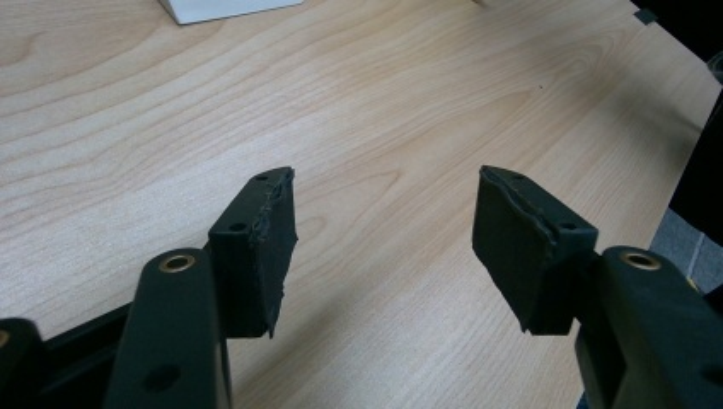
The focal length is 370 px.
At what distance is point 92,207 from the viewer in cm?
12.9

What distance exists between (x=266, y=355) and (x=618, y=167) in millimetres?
261

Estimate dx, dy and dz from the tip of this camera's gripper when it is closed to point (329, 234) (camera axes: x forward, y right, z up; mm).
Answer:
(44, -23, -10)

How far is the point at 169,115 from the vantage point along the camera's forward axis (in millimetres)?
157

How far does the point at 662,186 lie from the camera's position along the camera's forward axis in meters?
0.265

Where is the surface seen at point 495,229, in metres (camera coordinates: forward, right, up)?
(0.096, 0.035, -0.006)

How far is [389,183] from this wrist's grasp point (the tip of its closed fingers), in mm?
70

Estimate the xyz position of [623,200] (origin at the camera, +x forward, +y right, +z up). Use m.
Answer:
(0.240, 0.171, 0.003)

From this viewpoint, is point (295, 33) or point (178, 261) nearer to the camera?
point (178, 261)

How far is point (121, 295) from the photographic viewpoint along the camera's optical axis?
0.119 m

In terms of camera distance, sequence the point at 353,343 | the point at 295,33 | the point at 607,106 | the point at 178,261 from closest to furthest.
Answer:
the point at 178,261, the point at 353,343, the point at 295,33, the point at 607,106

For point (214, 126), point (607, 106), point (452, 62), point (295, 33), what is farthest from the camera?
point (607, 106)

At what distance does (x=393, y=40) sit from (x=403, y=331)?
182 mm

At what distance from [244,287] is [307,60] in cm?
15.7

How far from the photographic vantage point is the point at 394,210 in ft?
0.568

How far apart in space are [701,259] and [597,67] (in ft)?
4.408

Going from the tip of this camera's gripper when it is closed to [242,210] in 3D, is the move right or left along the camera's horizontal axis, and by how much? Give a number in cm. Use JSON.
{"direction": "left", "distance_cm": 3.7}

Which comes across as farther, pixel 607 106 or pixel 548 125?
pixel 607 106

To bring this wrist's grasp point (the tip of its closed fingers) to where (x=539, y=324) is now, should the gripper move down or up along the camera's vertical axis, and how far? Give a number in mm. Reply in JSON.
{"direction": "down", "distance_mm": 25}

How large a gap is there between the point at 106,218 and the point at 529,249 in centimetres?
13.5

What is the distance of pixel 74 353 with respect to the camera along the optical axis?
6.5cm

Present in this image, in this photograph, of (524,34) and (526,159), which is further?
(524,34)

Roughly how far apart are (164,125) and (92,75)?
36mm

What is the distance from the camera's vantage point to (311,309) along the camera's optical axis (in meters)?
0.138

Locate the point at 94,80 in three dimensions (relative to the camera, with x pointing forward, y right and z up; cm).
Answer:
(15.2, -11.1, 5.1)

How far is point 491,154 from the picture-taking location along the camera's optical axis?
21.7 cm

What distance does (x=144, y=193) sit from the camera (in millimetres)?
137
